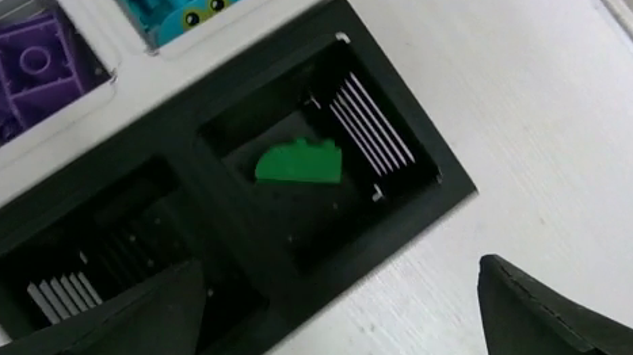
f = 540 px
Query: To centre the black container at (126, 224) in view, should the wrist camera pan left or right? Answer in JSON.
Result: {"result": "left"}
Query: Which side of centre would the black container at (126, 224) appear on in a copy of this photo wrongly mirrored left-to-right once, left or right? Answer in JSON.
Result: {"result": "right"}
